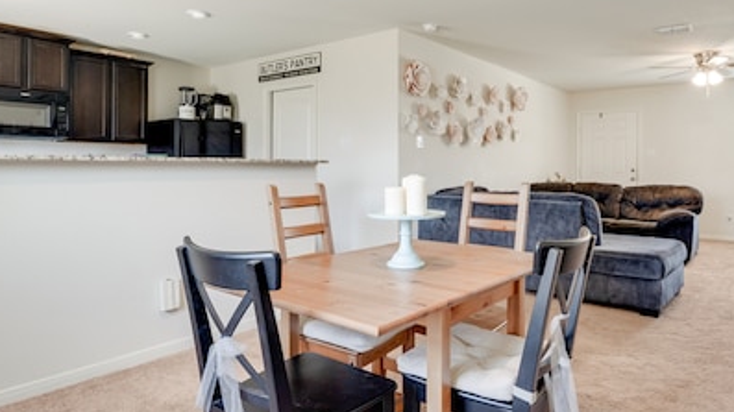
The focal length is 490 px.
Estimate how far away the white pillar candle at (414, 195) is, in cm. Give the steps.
Opposite edges: (413, 174), (416, 216)
True span ≈ 15.9 cm
Span in the image = √((416 - 413)² + (216 - 174)²) = 42 px
Distance = focal length × true span / span in the image = 490 × 15.9 / 42 = 185.5 cm
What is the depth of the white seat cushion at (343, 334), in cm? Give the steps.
Opposite edges: (302, 325), (387, 341)
True span ≈ 31.6 cm
Span in the image = √((387 - 302)² + (341 - 325)²) = 86 px
Distance = focal length × true span / span in the image = 490 × 31.6 / 86 = 180.0 cm
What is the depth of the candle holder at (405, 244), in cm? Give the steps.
Opposite edges: (367, 214), (445, 214)
True span ≈ 29.5 cm
Span in the image = 445 - 367 = 78 px
Distance = focal length × true span / span in the image = 490 × 29.5 / 78 = 185.3 cm
